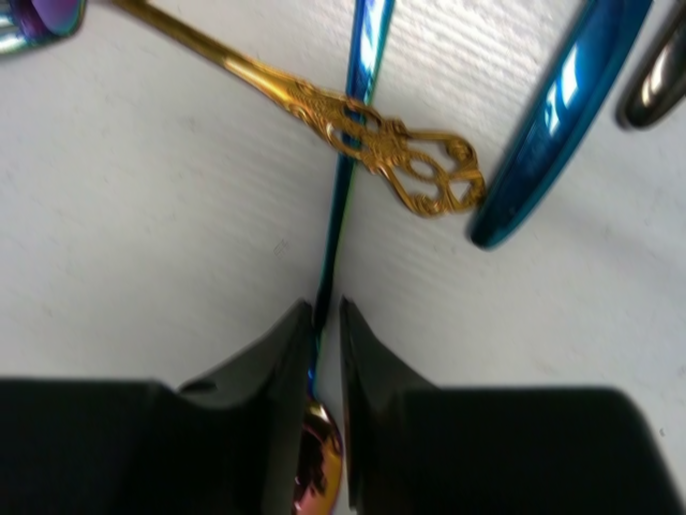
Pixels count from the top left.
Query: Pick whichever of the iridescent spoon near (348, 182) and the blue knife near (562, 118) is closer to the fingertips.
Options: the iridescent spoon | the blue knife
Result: the iridescent spoon
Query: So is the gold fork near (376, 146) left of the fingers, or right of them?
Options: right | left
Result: right
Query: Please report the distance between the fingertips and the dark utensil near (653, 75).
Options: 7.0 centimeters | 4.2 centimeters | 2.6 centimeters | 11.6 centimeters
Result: 11.6 centimeters
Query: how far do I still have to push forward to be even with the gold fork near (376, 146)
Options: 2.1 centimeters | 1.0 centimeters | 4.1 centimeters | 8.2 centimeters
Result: 2.1 centimeters
